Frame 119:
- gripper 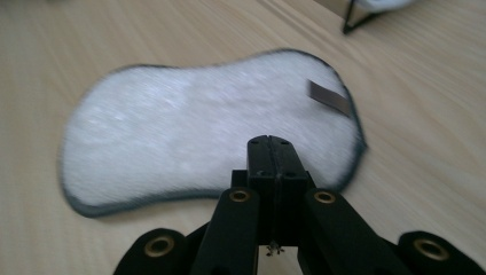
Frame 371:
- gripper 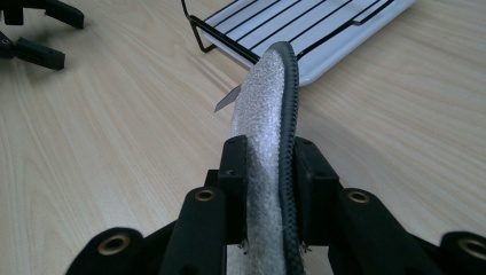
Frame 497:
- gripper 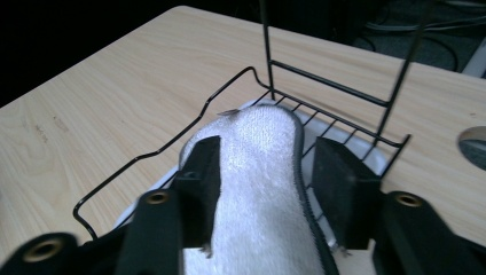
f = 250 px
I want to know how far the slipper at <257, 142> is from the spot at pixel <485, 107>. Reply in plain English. The vector from the slipper at <257, 142> to the spot at pixel <485, 107> has a length of 21 cm.
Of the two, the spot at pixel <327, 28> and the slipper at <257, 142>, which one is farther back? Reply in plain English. Of the spot at pixel <327, 28> and the slipper at <257, 142>, the one farther from the camera is the spot at pixel <327, 28>.
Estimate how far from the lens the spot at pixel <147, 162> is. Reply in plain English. The distance between the camera and the spot at pixel <147, 162> comes out to 26 cm.
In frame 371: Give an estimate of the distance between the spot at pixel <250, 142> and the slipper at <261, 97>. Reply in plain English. In the real scene, the spot at pixel <250, 142> and the slipper at <261, 97> are separated by 2 cm, point to point.
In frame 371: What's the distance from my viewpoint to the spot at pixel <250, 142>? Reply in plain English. The spot at pixel <250, 142> is at a depth of 10 cm.
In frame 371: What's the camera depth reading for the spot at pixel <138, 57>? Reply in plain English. Looking through the camera, the spot at pixel <138, 57> is about 28 cm away.
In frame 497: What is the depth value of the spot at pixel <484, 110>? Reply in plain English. The distance between the camera and the spot at pixel <484, 110> comes out to 22 cm.
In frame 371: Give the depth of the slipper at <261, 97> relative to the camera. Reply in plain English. The depth of the slipper at <261, 97> is 11 cm.
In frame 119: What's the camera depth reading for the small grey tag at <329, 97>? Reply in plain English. The picture puts the small grey tag at <329, 97> at a depth of 15 cm.
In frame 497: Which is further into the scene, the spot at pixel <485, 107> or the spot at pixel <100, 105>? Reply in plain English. Between the spot at pixel <100, 105> and the spot at pixel <485, 107>, the one that lies farther from the camera is the spot at pixel <100, 105>.
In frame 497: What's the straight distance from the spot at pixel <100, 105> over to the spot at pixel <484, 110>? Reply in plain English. The distance of the spot at pixel <100, 105> from the spot at pixel <484, 110> is about 42 cm.
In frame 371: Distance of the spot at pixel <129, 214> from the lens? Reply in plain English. The range from the camera to the spot at pixel <129, 214> is 18 cm.
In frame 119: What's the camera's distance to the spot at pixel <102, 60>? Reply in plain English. The camera sees the spot at pixel <102, 60> at a depth of 19 cm.
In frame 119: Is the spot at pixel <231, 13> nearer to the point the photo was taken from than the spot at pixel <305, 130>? No.
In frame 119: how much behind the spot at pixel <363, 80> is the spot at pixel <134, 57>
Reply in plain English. Relative to the camera, the spot at pixel <134, 57> is deeper than the spot at pixel <363, 80> by 3 cm.
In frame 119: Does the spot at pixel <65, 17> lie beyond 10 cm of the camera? Yes.
